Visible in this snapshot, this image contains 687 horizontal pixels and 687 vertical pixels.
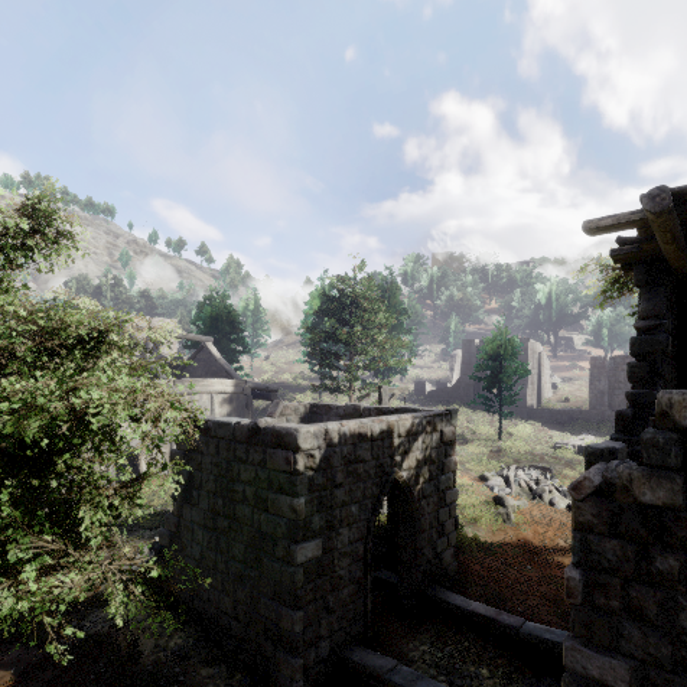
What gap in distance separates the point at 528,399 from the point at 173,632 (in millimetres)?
35342

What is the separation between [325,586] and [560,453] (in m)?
22.4

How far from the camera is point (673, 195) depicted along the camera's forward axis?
5195 mm

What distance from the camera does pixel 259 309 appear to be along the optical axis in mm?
67481

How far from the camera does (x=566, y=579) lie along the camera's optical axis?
198 inches

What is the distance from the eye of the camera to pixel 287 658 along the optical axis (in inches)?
320

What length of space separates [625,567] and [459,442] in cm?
2541

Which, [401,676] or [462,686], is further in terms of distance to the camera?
[462,686]

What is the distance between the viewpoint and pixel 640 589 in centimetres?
459

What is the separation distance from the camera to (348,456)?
9.36 metres

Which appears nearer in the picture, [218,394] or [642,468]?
[642,468]

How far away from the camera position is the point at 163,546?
37.6 feet

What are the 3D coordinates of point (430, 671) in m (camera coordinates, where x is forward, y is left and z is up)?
(9.03, -1.81, -6.86)

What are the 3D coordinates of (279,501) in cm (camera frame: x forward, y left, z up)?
(848, 120, -298)

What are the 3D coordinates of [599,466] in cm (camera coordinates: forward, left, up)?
(518, -299, -145)

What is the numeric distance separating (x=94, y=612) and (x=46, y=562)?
29.5ft

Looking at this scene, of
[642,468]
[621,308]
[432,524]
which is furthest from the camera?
[621,308]

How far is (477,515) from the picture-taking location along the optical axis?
664 inches

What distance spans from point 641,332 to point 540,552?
9.84 m

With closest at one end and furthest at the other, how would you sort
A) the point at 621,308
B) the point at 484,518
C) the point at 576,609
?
the point at 576,609 < the point at 484,518 < the point at 621,308

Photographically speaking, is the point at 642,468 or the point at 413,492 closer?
the point at 642,468

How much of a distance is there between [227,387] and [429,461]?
17417 millimetres

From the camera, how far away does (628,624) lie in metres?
4.63
